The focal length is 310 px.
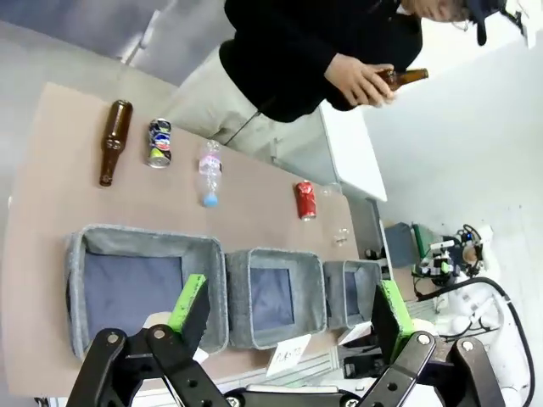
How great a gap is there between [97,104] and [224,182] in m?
0.376

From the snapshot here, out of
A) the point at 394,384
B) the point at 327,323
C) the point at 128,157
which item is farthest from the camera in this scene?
the point at 327,323

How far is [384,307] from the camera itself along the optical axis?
0.382ft

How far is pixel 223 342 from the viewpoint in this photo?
0.536 metres

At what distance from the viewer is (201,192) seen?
27.89 inches

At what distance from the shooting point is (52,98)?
1.624 ft

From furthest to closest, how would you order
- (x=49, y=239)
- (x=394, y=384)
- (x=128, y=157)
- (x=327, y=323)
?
1. (x=327, y=323)
2. (x=128, y=157)
3. (x=49, y=239)
4. (x=394, y=384)

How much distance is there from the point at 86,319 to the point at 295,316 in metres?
0.526

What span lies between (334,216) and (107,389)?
1.103 meters

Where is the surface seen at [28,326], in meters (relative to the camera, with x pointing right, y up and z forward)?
(-0.401, -0.174, 0.353)

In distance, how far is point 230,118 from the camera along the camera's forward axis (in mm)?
885

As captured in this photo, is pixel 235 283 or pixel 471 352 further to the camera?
pixel 235 283

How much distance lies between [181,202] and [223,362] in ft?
1.193

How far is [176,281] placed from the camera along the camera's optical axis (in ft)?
1.904

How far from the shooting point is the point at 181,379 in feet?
0.246

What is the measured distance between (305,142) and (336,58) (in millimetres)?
770

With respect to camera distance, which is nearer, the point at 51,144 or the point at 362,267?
the point at 51,144

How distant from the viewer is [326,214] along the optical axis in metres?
1.097

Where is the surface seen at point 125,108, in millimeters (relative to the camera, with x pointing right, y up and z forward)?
(-327, 238, 573)

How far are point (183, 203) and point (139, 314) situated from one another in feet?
0.863

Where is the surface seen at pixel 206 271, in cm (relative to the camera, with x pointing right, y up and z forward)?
(-14.0, -10.4, 58.6)

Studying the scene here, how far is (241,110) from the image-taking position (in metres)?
0.861
